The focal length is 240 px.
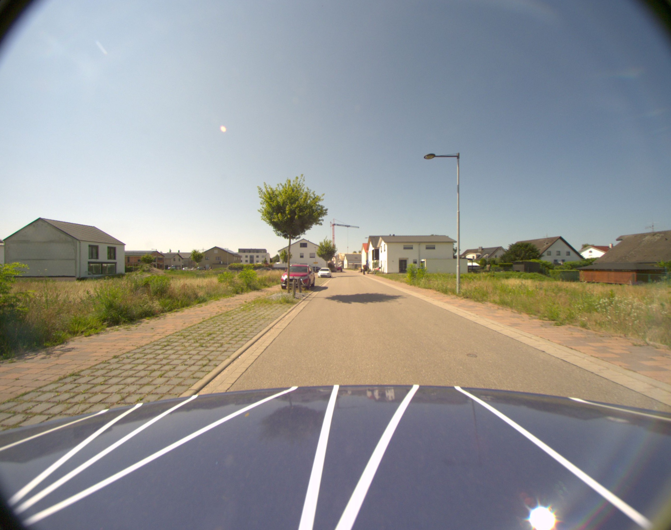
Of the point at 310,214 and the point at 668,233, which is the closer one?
the point at 310,214

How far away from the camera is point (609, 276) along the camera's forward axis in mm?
30302

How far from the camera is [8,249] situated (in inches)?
1497

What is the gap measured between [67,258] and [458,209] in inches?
2193

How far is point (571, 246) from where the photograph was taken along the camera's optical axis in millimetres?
64886

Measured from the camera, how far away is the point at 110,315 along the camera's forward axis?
5956 millimetres

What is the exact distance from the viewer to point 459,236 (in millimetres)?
10579

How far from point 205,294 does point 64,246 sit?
46835 mm

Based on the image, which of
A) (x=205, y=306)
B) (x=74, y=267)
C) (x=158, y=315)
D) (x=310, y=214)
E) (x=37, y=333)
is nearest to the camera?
(x=37, y=333)

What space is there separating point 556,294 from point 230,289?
44.8ft

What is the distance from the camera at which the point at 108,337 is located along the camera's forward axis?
5273mm

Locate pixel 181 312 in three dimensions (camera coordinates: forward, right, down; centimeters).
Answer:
(805, -530, 153)

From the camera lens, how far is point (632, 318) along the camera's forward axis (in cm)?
527

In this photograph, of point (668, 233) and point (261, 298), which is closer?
point (261, 298)

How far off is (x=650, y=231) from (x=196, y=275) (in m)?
85.3

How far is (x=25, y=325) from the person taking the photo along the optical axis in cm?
445

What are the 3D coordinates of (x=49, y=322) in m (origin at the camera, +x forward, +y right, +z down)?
(4.96, -6.05, 1.15)

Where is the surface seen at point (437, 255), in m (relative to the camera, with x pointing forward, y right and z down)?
(42.31, 18.05, -2.27)

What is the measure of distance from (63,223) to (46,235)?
3.14 m

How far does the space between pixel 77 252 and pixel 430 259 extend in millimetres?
57252

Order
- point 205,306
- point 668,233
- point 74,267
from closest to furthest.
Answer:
point 205,306 → point 74,267 → point 668,233

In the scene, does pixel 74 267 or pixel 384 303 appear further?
pixel 74 267

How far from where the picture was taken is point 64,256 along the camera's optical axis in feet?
124
